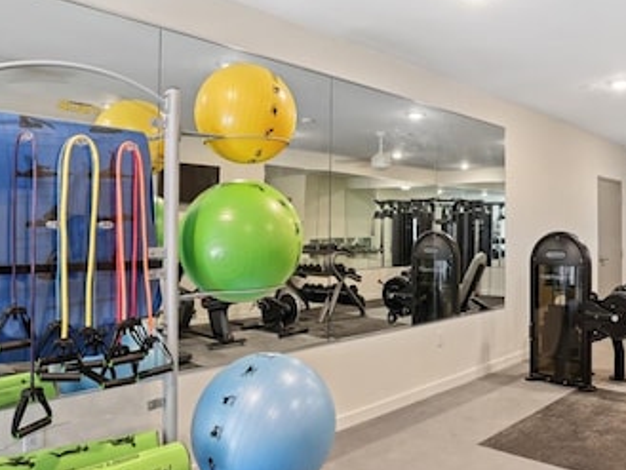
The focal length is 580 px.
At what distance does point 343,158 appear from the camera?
14.4 feet

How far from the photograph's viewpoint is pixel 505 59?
14.7 ft

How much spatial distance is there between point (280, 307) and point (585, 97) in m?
3.83

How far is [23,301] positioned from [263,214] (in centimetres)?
94

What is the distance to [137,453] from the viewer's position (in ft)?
7.95

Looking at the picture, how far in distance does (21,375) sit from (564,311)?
4217 mm

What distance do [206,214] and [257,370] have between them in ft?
2.27

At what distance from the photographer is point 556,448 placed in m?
3.46

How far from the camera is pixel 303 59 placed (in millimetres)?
4077

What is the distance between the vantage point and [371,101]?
178 inches

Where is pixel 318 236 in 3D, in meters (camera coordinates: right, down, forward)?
(0.06, 0.02, 4.16)

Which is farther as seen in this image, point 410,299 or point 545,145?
point 545,145

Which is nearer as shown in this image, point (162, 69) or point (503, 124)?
point (162, 69)

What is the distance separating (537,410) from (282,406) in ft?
9.36

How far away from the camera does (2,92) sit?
2990 mm

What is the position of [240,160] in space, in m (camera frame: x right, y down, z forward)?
(-0.31, -0.33, 2.80)

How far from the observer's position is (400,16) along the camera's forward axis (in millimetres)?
3771

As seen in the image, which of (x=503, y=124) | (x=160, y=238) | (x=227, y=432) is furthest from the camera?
(x=503, y=124)

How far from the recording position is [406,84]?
15.6 feet

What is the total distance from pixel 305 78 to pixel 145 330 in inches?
85.3

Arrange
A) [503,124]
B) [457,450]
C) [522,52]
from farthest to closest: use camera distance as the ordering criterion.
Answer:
[503,124], [522,52], [457,450]

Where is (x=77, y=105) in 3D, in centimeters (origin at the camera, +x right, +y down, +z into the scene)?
(-110, -61, 313)

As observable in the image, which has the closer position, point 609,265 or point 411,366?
point 411,366
